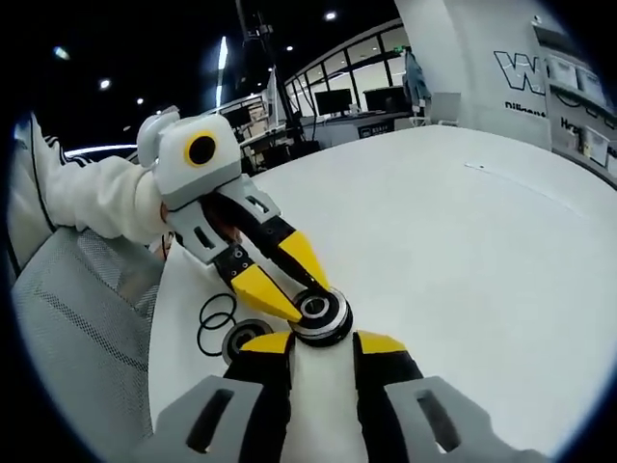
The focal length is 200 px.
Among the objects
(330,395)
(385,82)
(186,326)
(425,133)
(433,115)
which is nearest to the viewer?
(330,395)

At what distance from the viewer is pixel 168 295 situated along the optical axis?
205mm

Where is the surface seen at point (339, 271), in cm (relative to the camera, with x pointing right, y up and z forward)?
(1.9, -3.0, 17.7)

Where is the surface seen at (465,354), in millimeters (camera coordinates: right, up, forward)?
(90, -72, 85)

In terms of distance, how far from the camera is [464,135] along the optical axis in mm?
544

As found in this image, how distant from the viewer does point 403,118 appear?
1884mm

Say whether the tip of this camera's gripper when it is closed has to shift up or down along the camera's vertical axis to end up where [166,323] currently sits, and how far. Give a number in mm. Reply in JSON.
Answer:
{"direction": "down", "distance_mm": 33}

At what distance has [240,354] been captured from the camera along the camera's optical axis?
78mm

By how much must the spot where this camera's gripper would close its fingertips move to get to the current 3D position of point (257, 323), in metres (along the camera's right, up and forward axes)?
(-0.045, 0.003, 0.001)

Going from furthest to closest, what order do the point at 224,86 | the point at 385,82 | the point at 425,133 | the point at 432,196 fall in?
the point at 224,86 → the point at 385,82 → the point at 425,133 → the point at 432,196

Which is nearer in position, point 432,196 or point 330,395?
point 330,395

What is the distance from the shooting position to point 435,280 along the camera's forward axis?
0.140 meters

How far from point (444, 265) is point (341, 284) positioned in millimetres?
91

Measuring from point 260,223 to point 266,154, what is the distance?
3873 millimetres

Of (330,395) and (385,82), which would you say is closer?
(330,395)

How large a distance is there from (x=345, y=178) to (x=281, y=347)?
0.327 metres

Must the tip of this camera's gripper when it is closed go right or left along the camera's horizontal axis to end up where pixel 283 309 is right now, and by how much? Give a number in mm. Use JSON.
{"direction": "left", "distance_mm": 25}

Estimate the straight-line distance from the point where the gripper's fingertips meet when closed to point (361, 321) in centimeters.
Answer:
2.7

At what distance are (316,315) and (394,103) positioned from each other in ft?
8.761

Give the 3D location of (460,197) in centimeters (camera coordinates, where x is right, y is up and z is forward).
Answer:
(19.4, 5.5, 22.6)

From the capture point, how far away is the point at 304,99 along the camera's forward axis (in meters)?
4.321

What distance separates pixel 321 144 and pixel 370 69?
84.54 inches

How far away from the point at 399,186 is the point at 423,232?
4.90 inches

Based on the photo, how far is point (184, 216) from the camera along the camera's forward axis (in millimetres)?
124

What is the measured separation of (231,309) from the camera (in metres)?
0.168

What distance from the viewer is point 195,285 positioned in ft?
0.690

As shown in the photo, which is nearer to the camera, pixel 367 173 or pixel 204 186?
pixel 204 186
